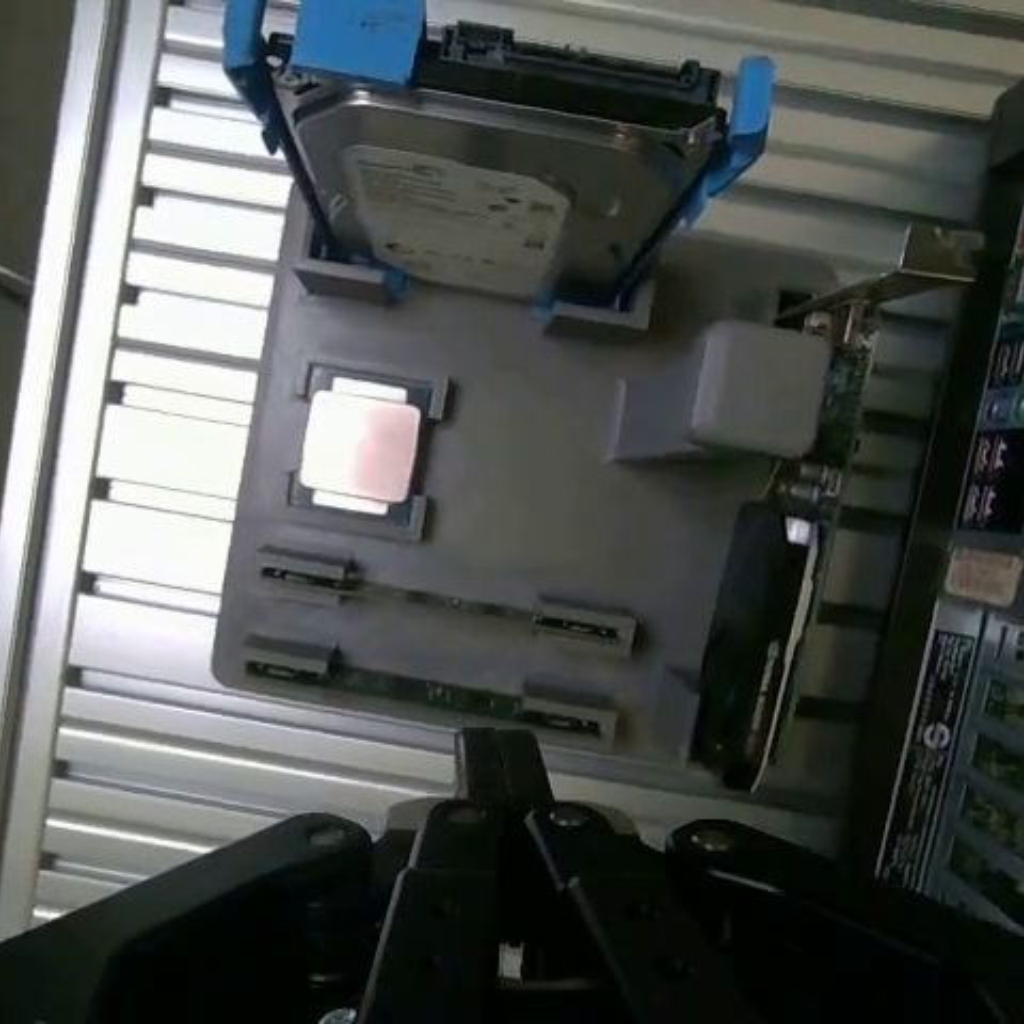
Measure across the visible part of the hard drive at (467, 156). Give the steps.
True size ≈ 10.9 cm
Endpoints: (264, 119), (704, 199)
Size in pixels = sqrt((704 - 264)^2 + (199 - 119)^2) = 447 px
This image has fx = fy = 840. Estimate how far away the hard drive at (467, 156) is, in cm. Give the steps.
Depth = focal length * true size / size in pixels = 840 * 10.9 / 447 = 20.5 cm
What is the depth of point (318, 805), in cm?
34.8
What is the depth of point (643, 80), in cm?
17.8
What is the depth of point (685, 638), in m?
0.331
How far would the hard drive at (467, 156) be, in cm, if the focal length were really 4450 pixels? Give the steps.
Depth = focal length * true size / size in pixels = 4450 * 10.9 / 447 = 108.5 cm
